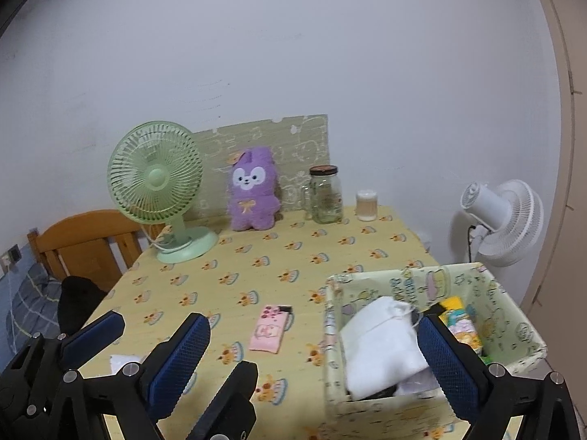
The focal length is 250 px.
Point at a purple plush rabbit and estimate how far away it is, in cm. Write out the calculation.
Pixel: (254, 190)
Opposite edges: (229, 189), (276, 187)
Size in the image = sqrt((276 - 229)^2 + (189 - 187)^2) = 47 px
Actual size ≈ 12.5 cm
Depth = focal length * actual size / size in the image = 250 * 12.5 / 47 = 66.5 cm
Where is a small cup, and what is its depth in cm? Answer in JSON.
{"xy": [367, 205], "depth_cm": 62.9}
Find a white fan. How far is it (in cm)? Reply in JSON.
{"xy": [504, 221], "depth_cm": 58.7}
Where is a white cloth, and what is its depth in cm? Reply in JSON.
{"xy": [382, 345], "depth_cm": 19.5}
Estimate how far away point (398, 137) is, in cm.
66.6
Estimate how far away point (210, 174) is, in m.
0.684
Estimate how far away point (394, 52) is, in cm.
54.1
